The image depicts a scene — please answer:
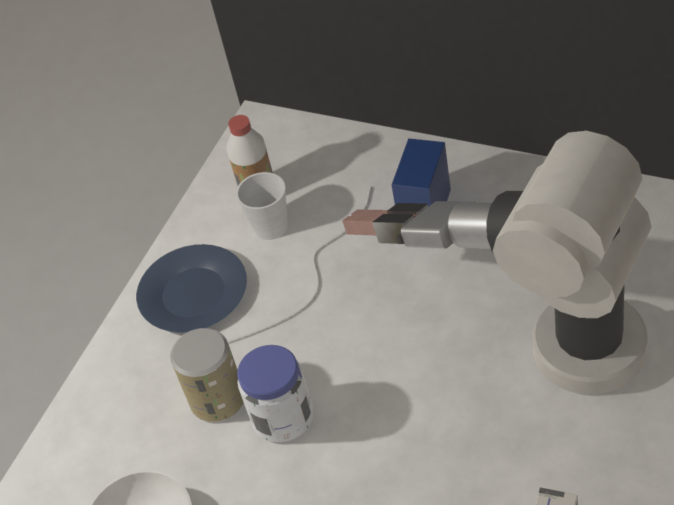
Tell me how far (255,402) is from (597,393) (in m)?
0.42

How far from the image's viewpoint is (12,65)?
3.35 m

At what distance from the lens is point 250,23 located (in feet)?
6.27

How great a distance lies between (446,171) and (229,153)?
30.9cm

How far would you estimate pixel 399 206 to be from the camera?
164.4cm

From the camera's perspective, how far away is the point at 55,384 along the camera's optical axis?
2641mm

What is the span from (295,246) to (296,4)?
346mm

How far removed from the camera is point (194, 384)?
158.9 cm

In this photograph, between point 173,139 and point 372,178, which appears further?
point 173,139

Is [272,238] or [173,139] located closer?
[272,238]

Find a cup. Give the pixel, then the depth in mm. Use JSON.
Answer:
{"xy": [264, 204], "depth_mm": 1862}

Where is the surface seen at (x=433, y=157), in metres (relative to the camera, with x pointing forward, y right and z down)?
(1.768, 0.132, -0.130)

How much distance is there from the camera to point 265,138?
198.7 cm

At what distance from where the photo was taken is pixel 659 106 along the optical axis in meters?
1.72

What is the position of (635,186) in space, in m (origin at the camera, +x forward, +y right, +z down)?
(1.437, 0.333, -0.073)

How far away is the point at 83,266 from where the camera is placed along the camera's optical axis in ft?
9.33

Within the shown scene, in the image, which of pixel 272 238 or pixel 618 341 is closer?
pixel 618 341

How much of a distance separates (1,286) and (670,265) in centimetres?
163.6
